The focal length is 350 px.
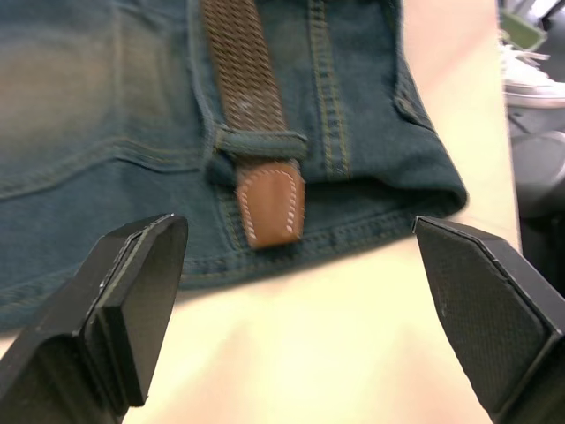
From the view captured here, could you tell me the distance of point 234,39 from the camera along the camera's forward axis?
0.191 metres

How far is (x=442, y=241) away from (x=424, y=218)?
0.041 feet

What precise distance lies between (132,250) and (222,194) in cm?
11.0

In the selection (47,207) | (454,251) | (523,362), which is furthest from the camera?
(47,207)

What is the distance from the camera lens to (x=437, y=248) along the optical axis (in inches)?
3.52

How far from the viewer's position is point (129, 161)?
176 mm

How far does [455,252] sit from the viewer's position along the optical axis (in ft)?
0.262

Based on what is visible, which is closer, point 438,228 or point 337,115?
point 438,228

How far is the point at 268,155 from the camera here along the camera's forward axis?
0.166m

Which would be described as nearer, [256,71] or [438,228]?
[438,228]

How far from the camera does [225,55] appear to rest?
0.614 ft

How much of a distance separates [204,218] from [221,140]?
3.9 centimetres

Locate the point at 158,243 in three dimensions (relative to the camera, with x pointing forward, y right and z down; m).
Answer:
(0.074, -0.027, 0.007)

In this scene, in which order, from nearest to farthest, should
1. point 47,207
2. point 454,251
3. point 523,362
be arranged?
point 523,362, point 454,251, point 47,207

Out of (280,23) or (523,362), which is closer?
(523,362)

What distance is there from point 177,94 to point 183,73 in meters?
0.016

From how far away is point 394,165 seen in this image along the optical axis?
17.7 cm

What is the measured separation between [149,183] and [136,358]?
0.124 metres

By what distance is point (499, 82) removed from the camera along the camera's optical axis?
10.49 inches

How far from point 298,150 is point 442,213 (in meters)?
0.090

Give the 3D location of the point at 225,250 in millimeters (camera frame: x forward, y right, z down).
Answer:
(169, -28, 19)

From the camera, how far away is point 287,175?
164mm

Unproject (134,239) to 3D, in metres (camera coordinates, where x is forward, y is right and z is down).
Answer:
(0.072, -0.031, 0.006)
